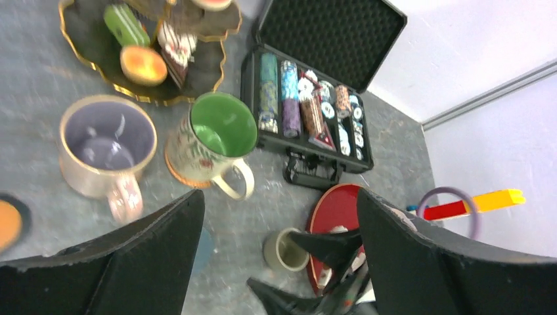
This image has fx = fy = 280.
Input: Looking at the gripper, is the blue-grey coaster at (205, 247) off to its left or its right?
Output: left
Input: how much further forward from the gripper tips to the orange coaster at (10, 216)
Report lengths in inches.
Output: approximately 2.8in
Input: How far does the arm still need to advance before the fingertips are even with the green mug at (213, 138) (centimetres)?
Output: approximately 25.0cm
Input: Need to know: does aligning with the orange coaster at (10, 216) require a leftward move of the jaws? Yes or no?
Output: yes
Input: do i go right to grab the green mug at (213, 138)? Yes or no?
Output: no
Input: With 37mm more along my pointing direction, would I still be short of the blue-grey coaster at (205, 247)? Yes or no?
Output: yes
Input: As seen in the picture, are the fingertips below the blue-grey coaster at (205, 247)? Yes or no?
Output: no
